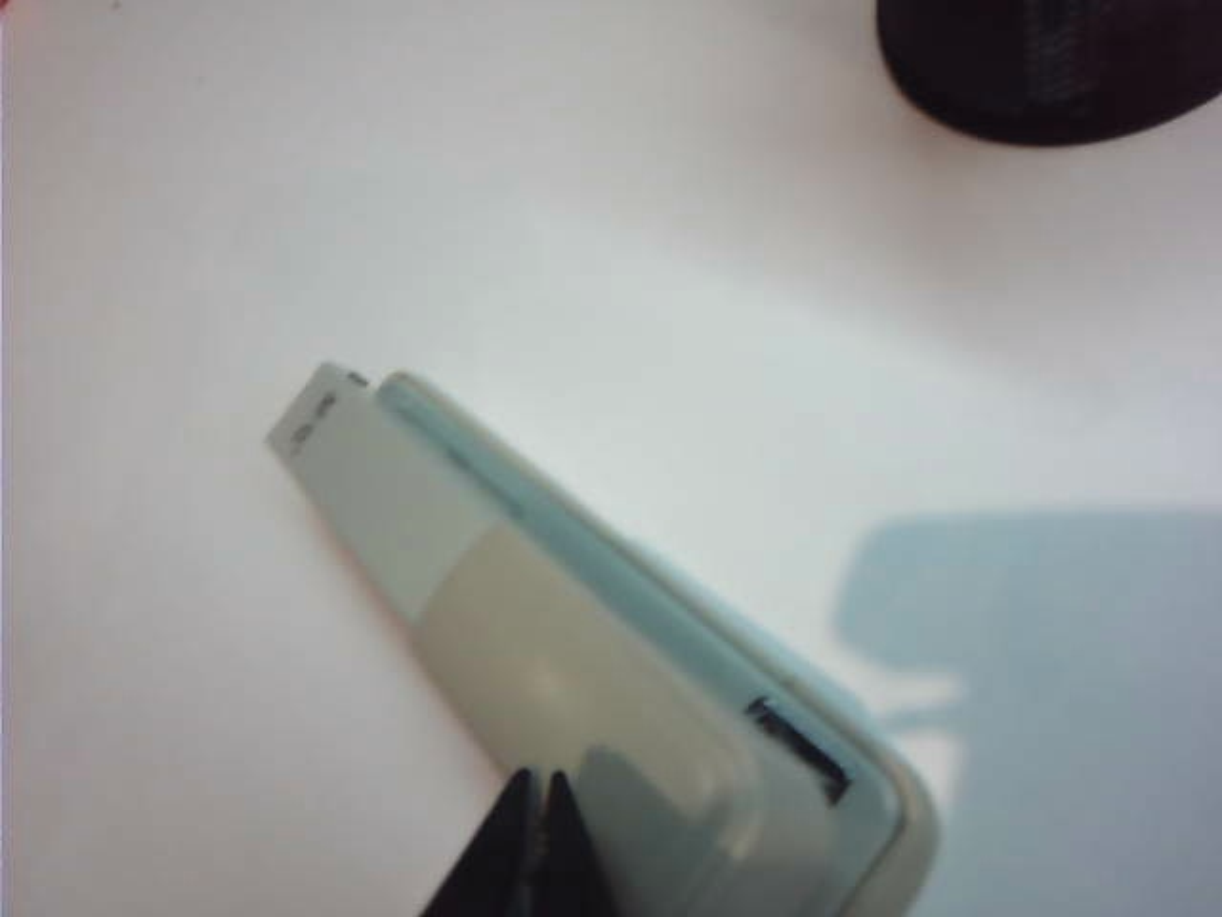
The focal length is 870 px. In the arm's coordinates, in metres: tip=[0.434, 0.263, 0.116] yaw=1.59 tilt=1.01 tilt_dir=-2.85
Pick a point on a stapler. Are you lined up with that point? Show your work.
Stapler: pixel (575, 652)
Going straight down, the gripper lands at: (607, 799)
Gap right in the picture ≈ -0.006 m
Gap up in the picture ≈ 0.019 m
Picture right, in the arm's axes = (cos(yaw), sin(yaw)) = (cos(1.59), sin(1.59)) = (-0.019, 1.000)
Picture up, in the arm's axes = (-sin(yaw), cos(yaw)) = (-1.000, -0.019)
Move = gap right · picture right + gap up · picture up = -0.006 · (-0.019, 1.000) + 0.019 · (-1.000, -0.019) = (-0.019, -0.006) m
Goal = tip + move = (0.434, 0.263) + (-0.019, -0.006) = (0.415, 0.257) m
Distance to move = √((-0.019)² + (-0.006)²) = 0.01992 m
Lined up (within 0.02 m)? 0.01992 < 0.02, so yes
